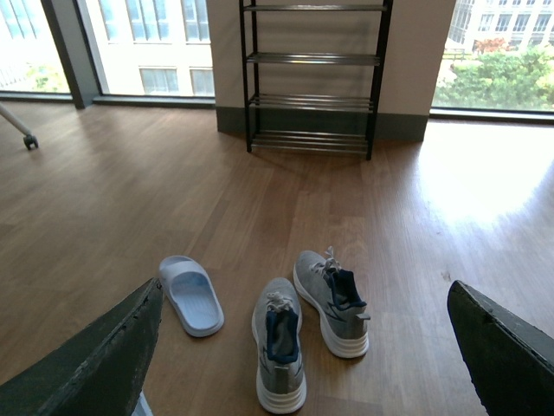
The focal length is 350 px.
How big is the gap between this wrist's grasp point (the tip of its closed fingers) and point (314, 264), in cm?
64.3

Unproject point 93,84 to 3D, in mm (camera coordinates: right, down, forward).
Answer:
(-1047, -729, 1953)

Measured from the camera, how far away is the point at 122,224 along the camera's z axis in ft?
3.27

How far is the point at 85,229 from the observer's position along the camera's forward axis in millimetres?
976

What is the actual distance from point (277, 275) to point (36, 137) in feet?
4.61

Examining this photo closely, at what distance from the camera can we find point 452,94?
1.73 meters

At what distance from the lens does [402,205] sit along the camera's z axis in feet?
3.62

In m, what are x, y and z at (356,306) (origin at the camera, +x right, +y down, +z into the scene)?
(0.140, 0.167, 0.609)

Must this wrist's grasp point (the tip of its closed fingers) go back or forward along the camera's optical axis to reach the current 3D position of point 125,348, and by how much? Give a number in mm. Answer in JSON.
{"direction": "back", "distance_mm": 22}

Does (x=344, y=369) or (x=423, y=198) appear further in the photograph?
(x=423, y=198)

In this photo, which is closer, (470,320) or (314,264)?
(470,320)

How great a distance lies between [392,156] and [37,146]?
1506mm

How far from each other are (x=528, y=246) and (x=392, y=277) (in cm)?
42.9

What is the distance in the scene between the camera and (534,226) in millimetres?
1014

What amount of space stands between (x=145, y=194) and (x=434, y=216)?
3.029 ft

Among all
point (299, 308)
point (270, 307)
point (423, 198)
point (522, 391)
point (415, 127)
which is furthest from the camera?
point (415, 127)

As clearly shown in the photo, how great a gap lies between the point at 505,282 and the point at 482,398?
874 millimetres

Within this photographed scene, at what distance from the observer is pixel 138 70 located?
1.97 m

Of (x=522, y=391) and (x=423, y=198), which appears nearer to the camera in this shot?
(x=522, y=391)

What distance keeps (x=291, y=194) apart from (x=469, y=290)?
3.481 ft

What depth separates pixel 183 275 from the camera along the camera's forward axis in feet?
2.50

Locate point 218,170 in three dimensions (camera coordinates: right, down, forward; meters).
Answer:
(-0.220, -0.157, 1.296)

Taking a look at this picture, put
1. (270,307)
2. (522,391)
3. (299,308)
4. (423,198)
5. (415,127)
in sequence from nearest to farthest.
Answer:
1. (522,391)
2. (270,307)
3. (299,308)
4. (423,198)
5. (415,127)

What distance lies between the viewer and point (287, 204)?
109.4 cm

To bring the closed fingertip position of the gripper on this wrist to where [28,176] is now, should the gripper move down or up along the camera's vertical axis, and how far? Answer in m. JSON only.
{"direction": "up", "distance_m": 0.153}

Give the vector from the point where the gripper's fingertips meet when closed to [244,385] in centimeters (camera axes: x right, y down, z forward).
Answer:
(-6.6, 28.3, 50.5)

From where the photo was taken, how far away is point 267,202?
1102 mm
